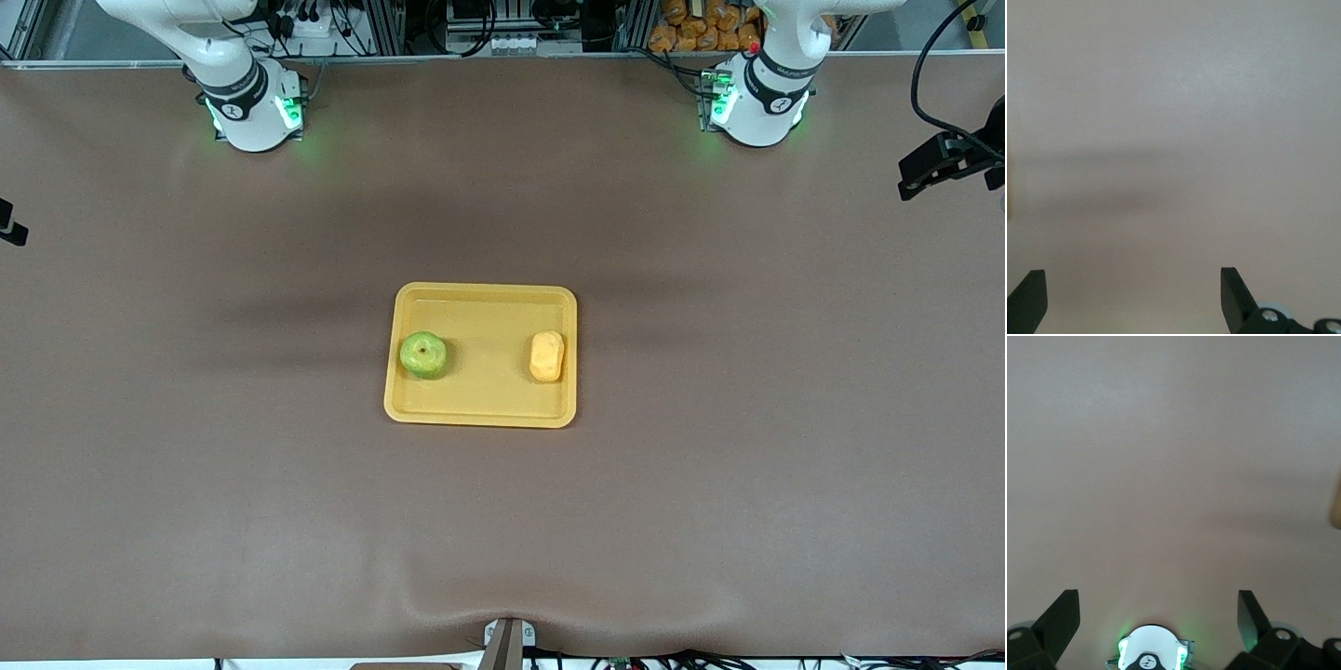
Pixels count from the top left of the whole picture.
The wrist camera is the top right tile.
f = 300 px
> Along the viewing direction, how far away is the spot at pixel (x=1190, y=65)?
[A] 0.574 m
[B] 0.173 m
[C] 0.385 m
[D] 0.258 m
A
> Find the distance between the spot at pixel (x=1164, y=83) and the camera.
[A] 0.882 m
[B] 0.580 m
B
> Depth reading at the spot at pixel (x=1146, y=249)?
[A] 0.302 m
[B] 0.646 m
[C] 0.066 m
[D] 0.141 m
B
> the depth at the spot at pixel (x=1131, y=167)?
[A] 0.612 m
[B] 1.298 m
A
